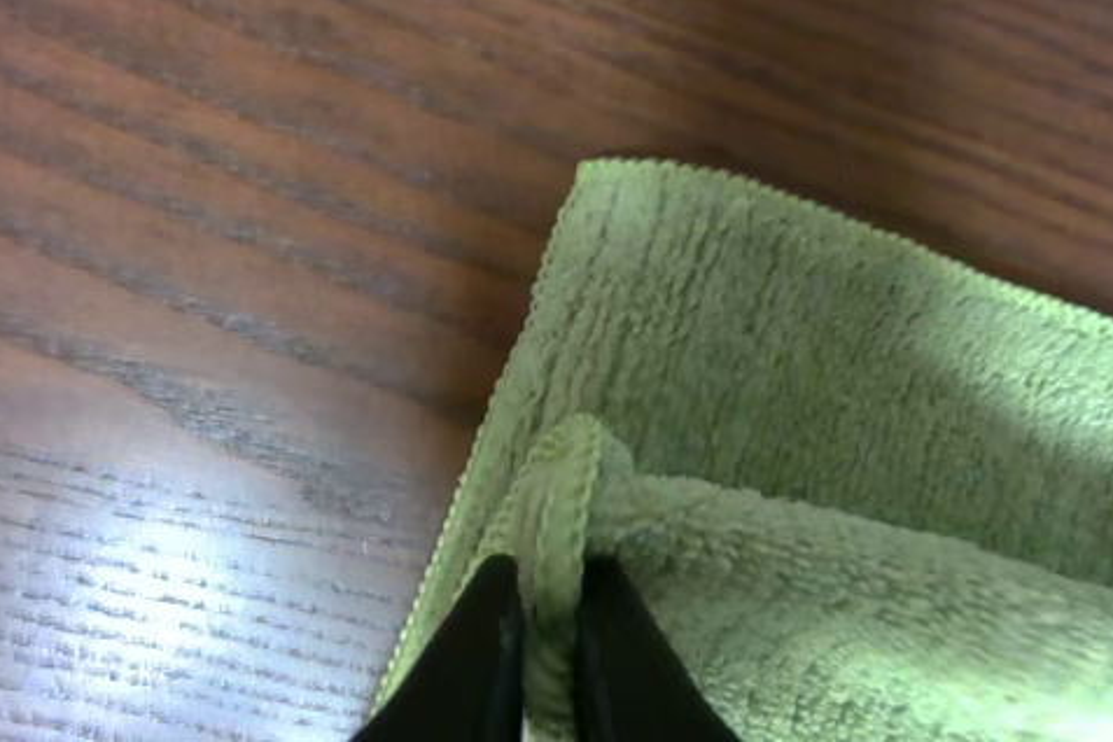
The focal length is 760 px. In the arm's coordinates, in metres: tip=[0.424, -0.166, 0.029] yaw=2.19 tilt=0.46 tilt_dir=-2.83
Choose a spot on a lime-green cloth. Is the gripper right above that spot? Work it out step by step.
Lime-green cloth: at (922, 484)
Going straight down, the gripper lands at: (534, 591)
Gap right in the picture ≈ 0.075 m
Gap up in the picture ≈ 0.005 m
Picture right, in the arm's axes = (cos(yaw), sin(yaw)) = (cos(2.19), sin(2.19)) = (-0.580, 0.814)
Picture up, in the arm's axes = (-sin(yaw), cos(yaw)) = (-0.814, -0.580)
Move = gap right * picture right + gap up * picture up = 0.075 * (-0.580, 0.814) + 0.005 * (-0.814, -0.580) = (-0.048, 0.058) m
Goal = tip + move = (0.424, -0.166) + (-0.048, 0.058) = (0.376, -0.108) m
Length of the move = sqrt((-0.048)^2 + 0.058^2) = 0.075 m
Lined up (within 0.02 m)? 0.075 >= 0.02, so no
